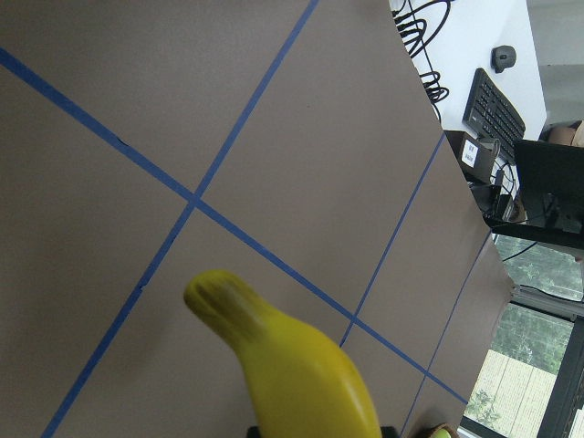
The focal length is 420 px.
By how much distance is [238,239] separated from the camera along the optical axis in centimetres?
50.4

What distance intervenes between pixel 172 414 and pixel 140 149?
0.304 m

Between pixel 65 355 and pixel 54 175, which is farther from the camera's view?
pixel 65 355

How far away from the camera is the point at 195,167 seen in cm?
44.2

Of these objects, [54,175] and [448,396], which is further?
[448,396]

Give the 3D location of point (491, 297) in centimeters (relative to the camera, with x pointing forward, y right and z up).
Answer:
(121.4, 57.2, -21.9)

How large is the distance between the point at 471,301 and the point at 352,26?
815mm

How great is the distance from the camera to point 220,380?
0.530 m

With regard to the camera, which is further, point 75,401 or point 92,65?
point 75,401

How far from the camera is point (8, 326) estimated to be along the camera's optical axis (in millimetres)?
348

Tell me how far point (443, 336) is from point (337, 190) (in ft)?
1.972

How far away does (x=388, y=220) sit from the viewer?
73.6 centimetres

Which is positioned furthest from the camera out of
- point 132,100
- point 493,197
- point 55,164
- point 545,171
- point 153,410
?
point 493,197

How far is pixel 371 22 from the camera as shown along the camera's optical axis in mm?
595

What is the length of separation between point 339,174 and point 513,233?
781 mm

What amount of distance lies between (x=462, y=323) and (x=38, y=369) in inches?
38.90

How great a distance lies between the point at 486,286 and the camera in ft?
3.840

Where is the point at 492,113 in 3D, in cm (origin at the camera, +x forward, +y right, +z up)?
(117.9, 55.8, 29.9)

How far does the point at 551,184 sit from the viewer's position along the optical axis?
3.447 feet

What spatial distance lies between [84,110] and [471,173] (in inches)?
36.22

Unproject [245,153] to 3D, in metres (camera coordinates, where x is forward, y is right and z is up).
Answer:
(0.484, -0.054, 0.077)

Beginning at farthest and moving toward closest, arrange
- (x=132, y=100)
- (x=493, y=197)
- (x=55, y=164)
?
(x=493, y=197), (x=132, y=100), (x=55, y=164)

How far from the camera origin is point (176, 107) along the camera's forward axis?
414 millimetres
